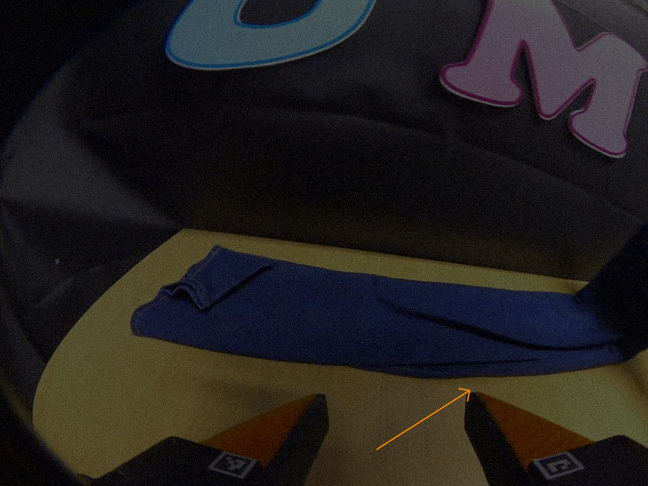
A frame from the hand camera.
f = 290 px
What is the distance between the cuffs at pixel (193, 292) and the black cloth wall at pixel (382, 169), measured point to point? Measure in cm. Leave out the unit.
31.9
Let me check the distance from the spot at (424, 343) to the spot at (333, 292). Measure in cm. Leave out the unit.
15.0
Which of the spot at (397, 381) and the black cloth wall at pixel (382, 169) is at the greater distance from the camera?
black cloth wall at pixel (382, 169)
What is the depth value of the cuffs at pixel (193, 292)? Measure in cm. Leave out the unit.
35.6
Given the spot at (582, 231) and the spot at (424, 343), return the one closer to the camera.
spot at (424, 343)
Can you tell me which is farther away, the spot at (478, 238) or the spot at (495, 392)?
spot at (478, 238)
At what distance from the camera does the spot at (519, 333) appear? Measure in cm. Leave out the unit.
30.9
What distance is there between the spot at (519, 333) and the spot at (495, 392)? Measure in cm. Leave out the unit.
12.1
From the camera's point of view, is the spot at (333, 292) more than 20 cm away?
Yes.
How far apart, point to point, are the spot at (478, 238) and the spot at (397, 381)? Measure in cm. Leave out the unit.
30.5
